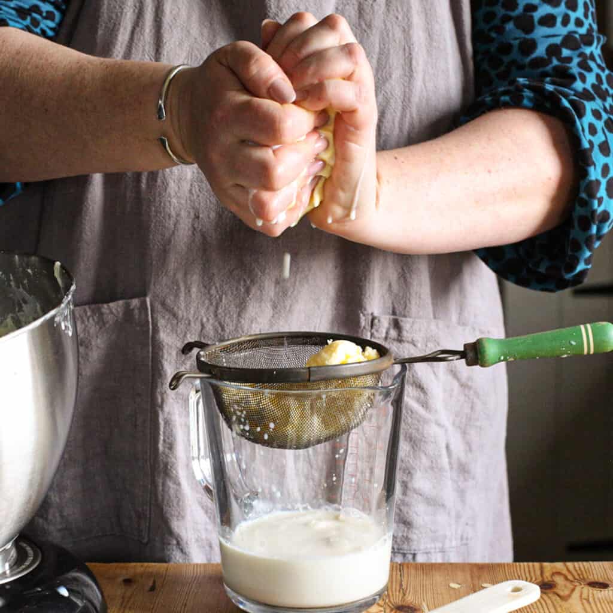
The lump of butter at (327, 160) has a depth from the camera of 78 centimeters.
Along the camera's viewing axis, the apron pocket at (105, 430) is 93 centimeters out.
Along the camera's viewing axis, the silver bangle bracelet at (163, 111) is 81 centimeters out.
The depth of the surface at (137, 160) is 84 centimeters.
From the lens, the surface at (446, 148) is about 88 centimeters away.
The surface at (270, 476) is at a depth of 77 centimeters.
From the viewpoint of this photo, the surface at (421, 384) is 94 centimeters away.
